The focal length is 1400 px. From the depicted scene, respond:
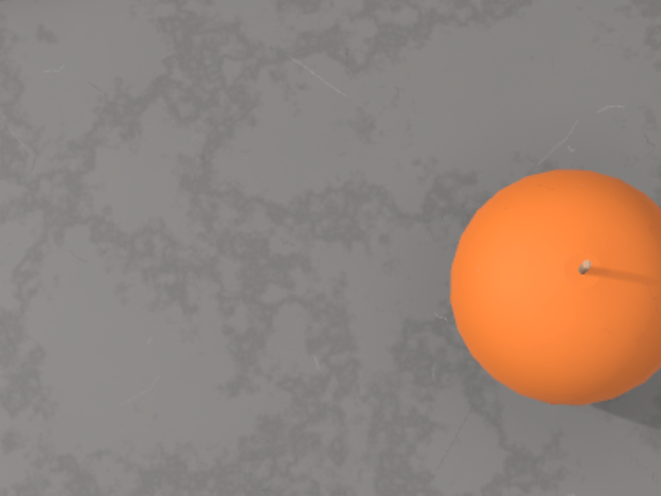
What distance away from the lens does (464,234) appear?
432 mm

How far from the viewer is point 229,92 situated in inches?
19.21

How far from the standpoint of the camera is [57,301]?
0.478 meters

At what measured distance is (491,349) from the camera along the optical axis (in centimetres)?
41.9

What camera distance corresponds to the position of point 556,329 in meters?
0.405

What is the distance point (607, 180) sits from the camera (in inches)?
16.67

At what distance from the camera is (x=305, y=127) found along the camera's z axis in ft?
1.589

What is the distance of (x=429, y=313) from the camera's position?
18.54 inches

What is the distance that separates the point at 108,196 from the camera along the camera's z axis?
1.587ft
